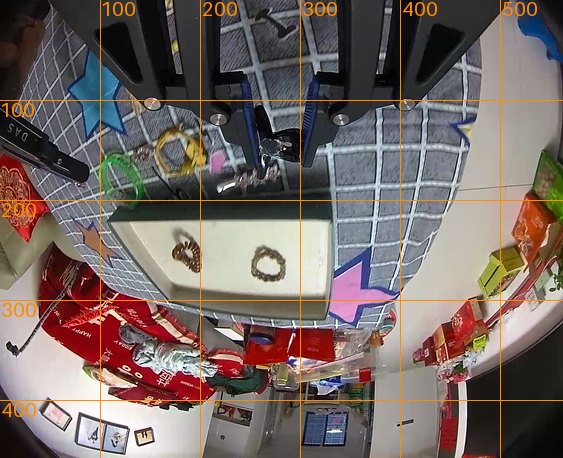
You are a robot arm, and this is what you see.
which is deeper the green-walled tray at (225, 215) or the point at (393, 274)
the point at (393, 274)
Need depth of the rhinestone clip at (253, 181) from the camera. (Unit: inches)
around 7.9 inches
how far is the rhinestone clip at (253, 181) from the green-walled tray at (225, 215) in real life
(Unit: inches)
around 1.6 inches
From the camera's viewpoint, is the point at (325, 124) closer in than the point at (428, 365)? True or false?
true
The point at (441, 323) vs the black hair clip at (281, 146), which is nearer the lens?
the black hair clip at (281, 146)
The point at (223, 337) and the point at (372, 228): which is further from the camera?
the point at (223, 337)
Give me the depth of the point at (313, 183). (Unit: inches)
around 7.7 inches
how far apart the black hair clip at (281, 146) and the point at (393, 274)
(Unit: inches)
around 9.8 inches
